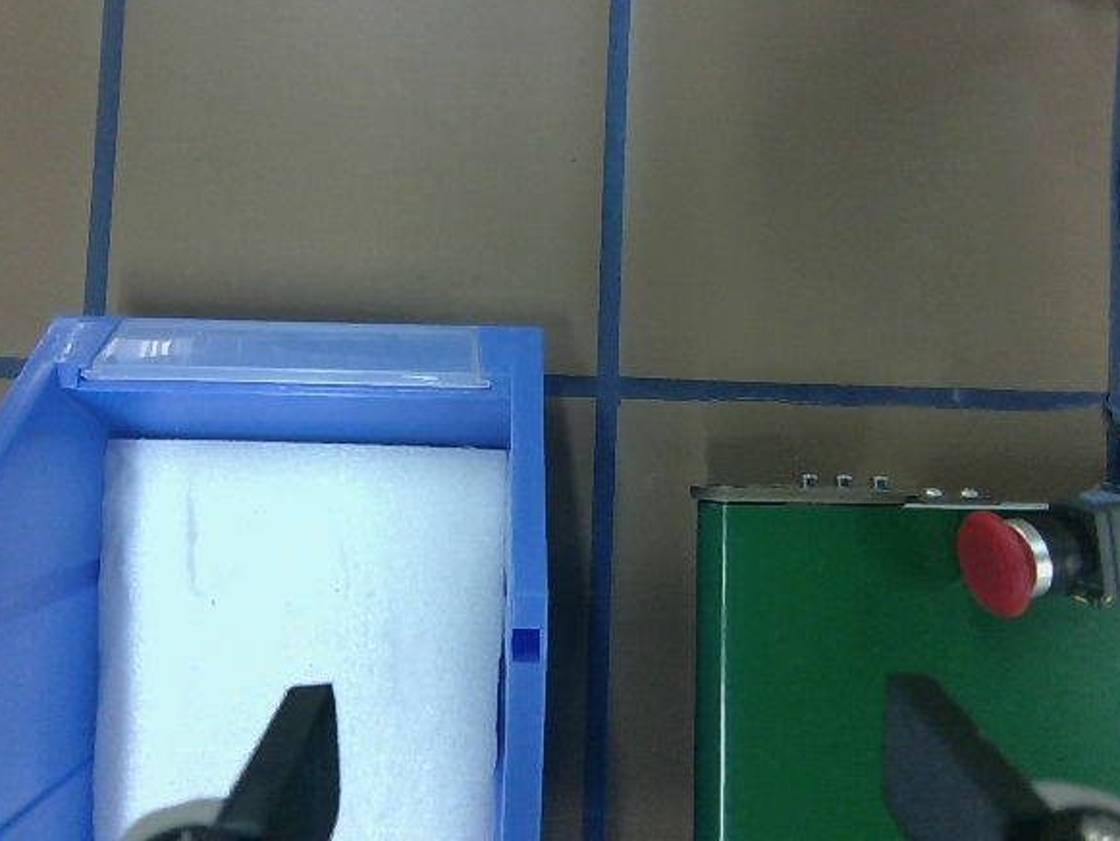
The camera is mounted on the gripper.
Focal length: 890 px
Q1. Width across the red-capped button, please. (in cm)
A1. 2.8

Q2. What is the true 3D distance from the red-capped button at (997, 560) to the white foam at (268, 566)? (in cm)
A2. 29.1

